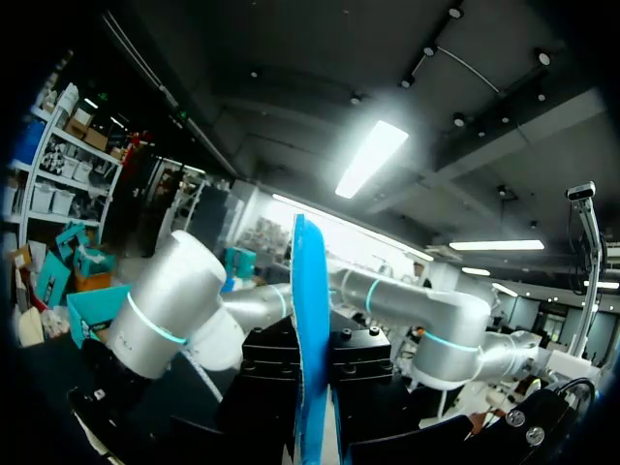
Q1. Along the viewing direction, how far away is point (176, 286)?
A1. 0.17 m.

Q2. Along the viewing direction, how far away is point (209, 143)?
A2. 3.61 m.

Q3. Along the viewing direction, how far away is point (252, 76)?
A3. 2.15 m.

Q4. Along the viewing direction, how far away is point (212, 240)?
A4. 1.72 m.

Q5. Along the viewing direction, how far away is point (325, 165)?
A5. 3.90 m.

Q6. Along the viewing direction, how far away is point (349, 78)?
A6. 1.79 m.

